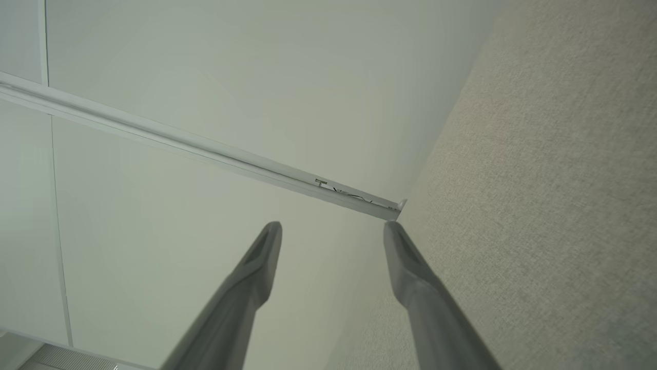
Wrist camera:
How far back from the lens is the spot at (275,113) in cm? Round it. 67 cm
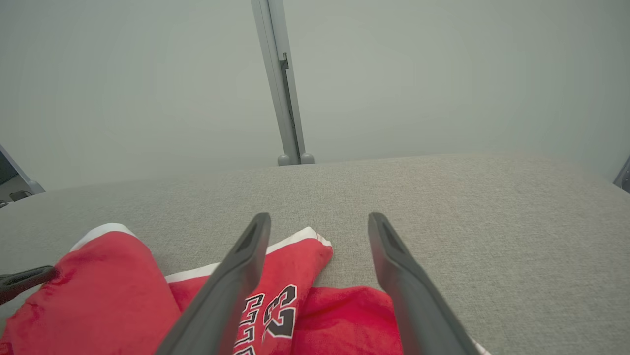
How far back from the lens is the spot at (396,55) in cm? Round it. 56 cm
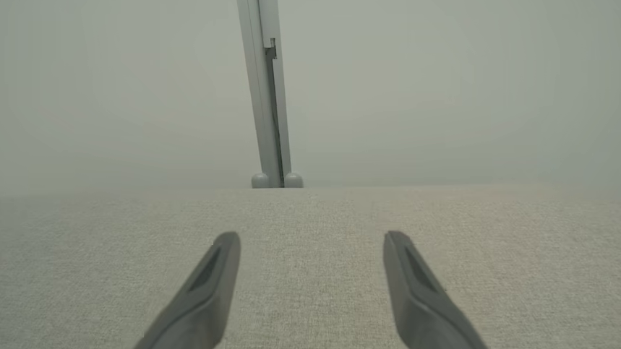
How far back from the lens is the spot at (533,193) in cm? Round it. 40 cm
